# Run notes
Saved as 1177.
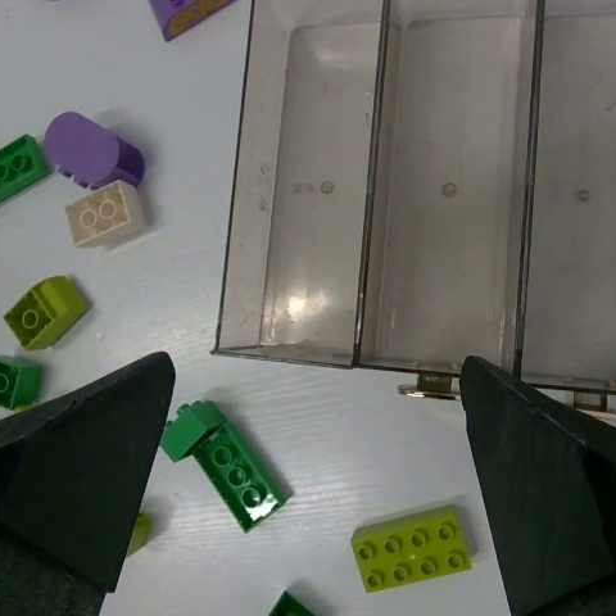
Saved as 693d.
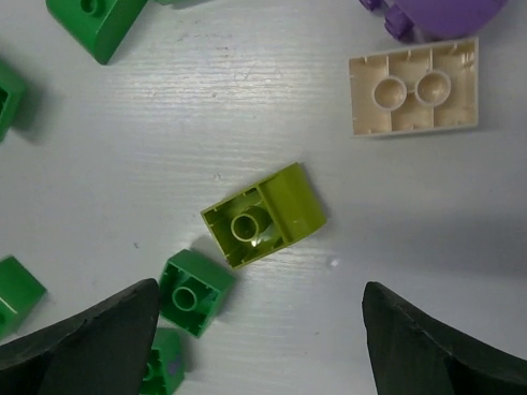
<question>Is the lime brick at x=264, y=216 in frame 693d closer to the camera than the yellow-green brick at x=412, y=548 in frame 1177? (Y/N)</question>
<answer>Y</answer>
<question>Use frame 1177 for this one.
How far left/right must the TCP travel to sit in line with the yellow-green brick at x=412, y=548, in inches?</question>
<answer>2 to the right</answer>
